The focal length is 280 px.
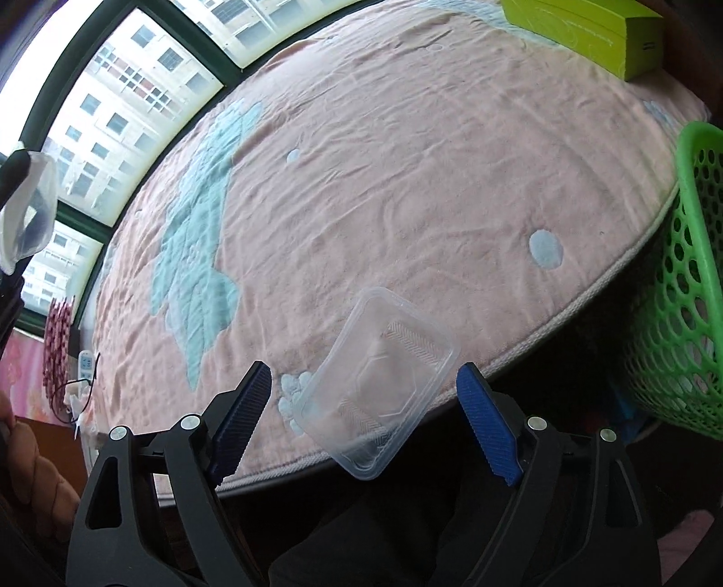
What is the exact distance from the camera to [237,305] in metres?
0.229

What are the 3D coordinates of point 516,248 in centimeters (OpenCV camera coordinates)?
(8.9, -2.6, 14.5)

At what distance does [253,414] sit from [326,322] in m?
0.095

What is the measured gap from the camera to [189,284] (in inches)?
11.01

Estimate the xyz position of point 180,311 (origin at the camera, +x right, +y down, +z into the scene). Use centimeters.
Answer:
(-21.4, 2.3, 27.4)

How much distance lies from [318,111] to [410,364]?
0.970 feet

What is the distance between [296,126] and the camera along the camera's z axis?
11.20 inches

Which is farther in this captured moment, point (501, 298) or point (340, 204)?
point (340, 204)

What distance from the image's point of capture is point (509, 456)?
0.205 ft

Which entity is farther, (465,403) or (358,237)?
(358,237)

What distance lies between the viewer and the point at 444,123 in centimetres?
19.5

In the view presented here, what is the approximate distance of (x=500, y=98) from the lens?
7.06 inches

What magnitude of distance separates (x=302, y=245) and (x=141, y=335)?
314 mm

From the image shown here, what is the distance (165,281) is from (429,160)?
14.11 inches

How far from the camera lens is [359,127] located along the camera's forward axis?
0.235 metres

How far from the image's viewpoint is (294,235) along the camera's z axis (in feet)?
0.730

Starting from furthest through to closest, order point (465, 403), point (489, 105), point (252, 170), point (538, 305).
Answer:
1. point (252, 170)
2. point (489, 105)
3. point (538, 305)
4. point (465, 403)
